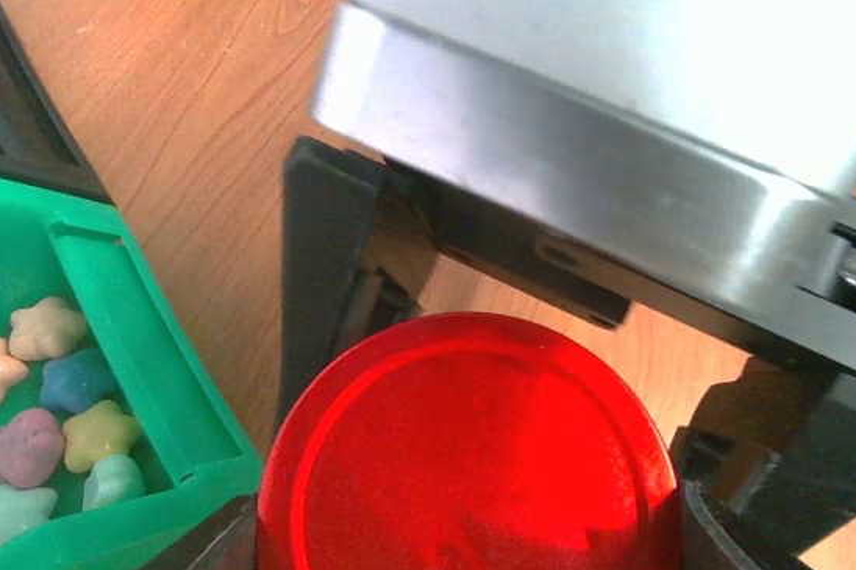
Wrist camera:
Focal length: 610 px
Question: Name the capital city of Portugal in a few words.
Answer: Lisbon

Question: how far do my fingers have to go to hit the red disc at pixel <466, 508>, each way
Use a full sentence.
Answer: Relative to the jaws and in their own frame, the red disc at pixel <466, 508> is 0.1 cm to the left, 1.1 cm up and 0.6 cm back.

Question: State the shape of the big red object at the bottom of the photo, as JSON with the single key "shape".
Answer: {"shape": "round"}

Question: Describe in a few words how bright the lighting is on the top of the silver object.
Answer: Very bright, nearly washed out

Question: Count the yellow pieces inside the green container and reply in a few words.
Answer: One yellow piece

